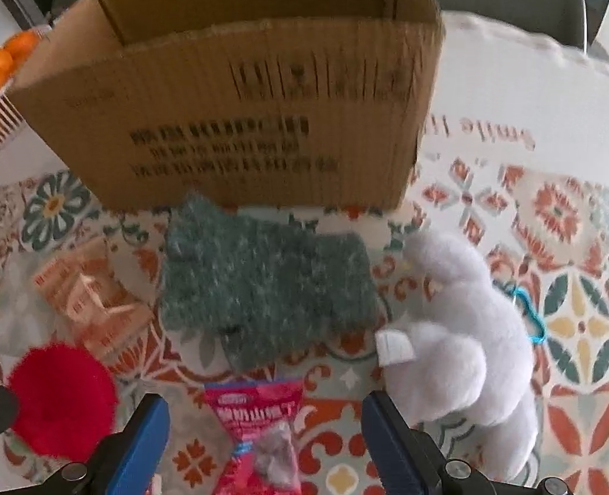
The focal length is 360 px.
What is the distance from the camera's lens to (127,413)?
20.2cm

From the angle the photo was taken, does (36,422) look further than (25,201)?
No

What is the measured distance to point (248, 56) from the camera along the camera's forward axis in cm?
14.2

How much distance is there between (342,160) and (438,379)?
0.129m

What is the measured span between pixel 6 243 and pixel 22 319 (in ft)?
0.329

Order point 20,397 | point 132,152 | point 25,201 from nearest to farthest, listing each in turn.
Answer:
point 20,397 < point 132,152 < point 25,201

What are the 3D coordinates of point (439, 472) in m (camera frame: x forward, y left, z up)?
(0.071, -0.035, -0.052)

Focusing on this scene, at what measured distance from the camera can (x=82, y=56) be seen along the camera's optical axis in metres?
0.210

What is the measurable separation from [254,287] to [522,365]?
15.7cm

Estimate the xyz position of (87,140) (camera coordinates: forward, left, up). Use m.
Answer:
(0.188, 0.129, 0.071)

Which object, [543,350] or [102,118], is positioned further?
[543,350]

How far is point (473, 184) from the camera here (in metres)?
0.269

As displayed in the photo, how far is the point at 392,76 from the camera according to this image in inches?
5.84

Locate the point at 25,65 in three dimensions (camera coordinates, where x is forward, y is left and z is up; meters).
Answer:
(0.153, 0.164, 0.122)

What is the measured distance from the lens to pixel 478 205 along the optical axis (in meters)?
0.260

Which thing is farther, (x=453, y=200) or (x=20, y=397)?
(x=453, y=200)

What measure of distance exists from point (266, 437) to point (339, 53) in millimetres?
189

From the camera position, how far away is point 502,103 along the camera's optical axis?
12.46 inches

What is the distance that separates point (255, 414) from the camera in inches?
7.13

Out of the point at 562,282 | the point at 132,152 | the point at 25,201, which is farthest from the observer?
the point at 25,201

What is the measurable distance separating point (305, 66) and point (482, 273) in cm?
14.4

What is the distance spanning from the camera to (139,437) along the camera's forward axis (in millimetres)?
81

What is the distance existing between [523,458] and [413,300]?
0.402 ft
